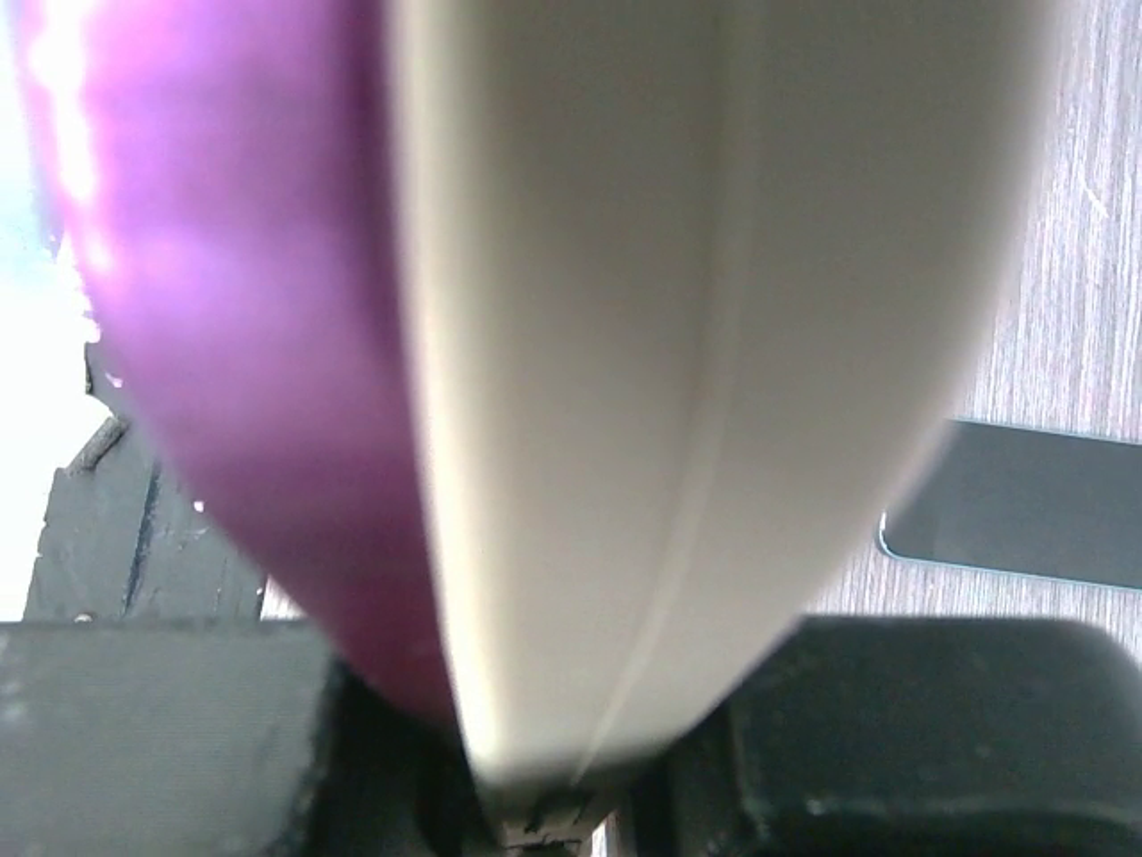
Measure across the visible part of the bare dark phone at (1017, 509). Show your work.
True span ~ 6.8 cm
Edges: (1009, 570), (1028, 430)
Span in the image = sqrt((1028 - 1009)**2 + (570 - 430)**2) = 141 px
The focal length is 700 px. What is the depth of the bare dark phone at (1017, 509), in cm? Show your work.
Distance = focal length * true span / span in the image = 700 * 6.8 / 141 = 33.8 cm
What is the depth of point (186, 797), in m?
0.03
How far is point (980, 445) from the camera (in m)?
0.34
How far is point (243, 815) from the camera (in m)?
0.03
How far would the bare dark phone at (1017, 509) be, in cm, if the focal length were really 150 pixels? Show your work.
Distance = focal length * true span / span in the image = 150 * 6.8 / 141 = 7.2 cm
